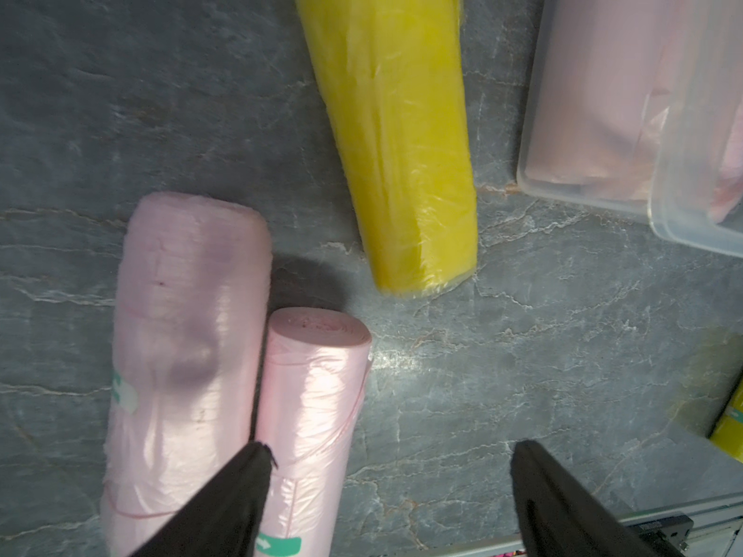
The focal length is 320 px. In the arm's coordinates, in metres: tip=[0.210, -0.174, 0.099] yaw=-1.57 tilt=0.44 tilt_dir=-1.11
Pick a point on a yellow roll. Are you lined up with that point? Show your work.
Yellow roll: pixel (383, 45)
Spot straight below the gripper: (343, 375)
Gap right in the picture ~ 0.014 m
Gap up in the picture ~ 0.113 m
Picture right, in the arm's axes = (cos(yaw), sin(yaw)) = (cos(-1.57), sin(-1.57)) = (0.001, -1.000)
Picture up, in the arm's axes = (-sin(yaw), cos(yaw)) = (1.000, 0.001)
Move = gap right * picture right + gap up * picture up = 0.014 * (0.001, -1.000) + 0.113 * (1.000, 0.001) = (0.113, -0.014) m
Target = tip + move = (0.210, -0.174) + (0.113, -0.014) = (0.323, -0.188) m
Length of the move = sqrt(0.113**2 + (-0.014)**2) = 0.114 m
Lined up (within 0.02 m)? 0.114 >= 0.02, so no
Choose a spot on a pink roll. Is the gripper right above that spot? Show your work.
Pink roll: pixel (317, 342)
Spot straight below the gripper: (343, 375)
Gap right in the picture ~ -0.010 m
Gap up in the picture ~ 0.015 m
Picture right, in the arm's axes = (cos(yaw), sin(yaw)) = (cos(-1.57), sin(-1.57)) = (0.001, -1.000)
Picture up, in the arm's axes = (-sin(yaw), cos(yaw)) = (1.000, 0.001)
Move = gap right * picture right + gap up * picture up = -0.010 * (0.001, -1.000) + 0.015 * (1.000, 0.001) = (0.015, 0.010) m
Target = tip + move = (0.210, -0.174) + (0.015, 0.010) = (0.225, -0.164) m
Length of the move = sqrt(0.015**2 + 0.010**2) = 0.018 m
Lined up (within 0.02 m)? 0.018 < 0.02, so yes
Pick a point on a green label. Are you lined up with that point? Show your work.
Green label: pixel (273, 546)
Spot straight below the gripper: (343, 375)
Gap right in the picture ~ -0.036 m
Gap up in the picture ~ -0.078 m
Picture right, in the arm's axes = (cos(yaw), sin(yaw)) = (cos(-1.57), sin(-1.57)) = (0.001, -1.000)
Picture up, in the arm's axes = (-sin(yaw), cos(yaw)) = (1.000, 0.001)
Move = gap right * picture right + gap up * picture up = -0.036 * (0.001, -1.000) + (-0.078) * (1.000, 0.001) = (-0.078, 0.036) m
Target = tip + move = (0.210, -0.174) + (-0.078, 0.036) = (0.132, -0.138) m
Length of the move = sqrt((-0.078)**2 + 0.036**2) = 0.086 m
Lined up (within 0.02 m)? 0.086 >= 0.02, so no
